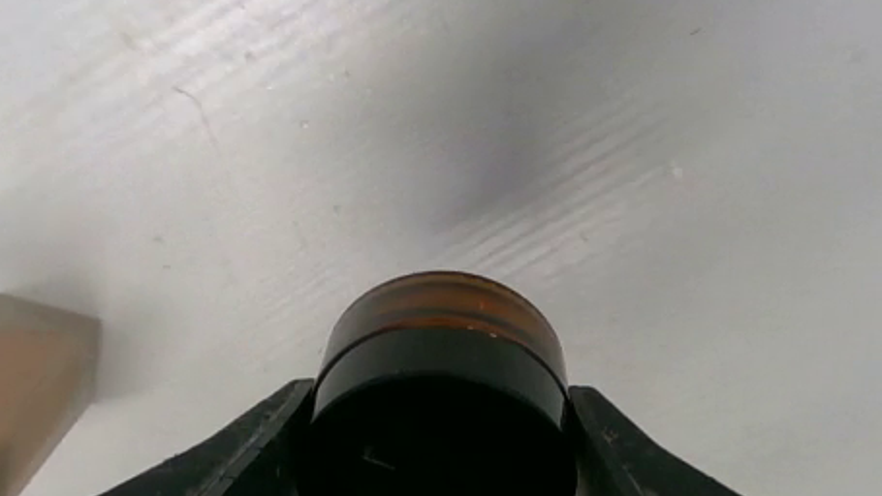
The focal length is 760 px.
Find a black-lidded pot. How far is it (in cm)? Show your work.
Position in the image: (437, 493)
Edge pixels: (307, 439), (565, 411)
Span in the image = √((565 - 307)² + (439 - 411)²) = 260 px
Real span ≈ 4.1 cm
Distance = focal length × real span / span in the image = 760 × 4.1 / 260 = 12.0 cm
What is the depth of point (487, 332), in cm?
12.6
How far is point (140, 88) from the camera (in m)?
0.19
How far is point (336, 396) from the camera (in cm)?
11.8
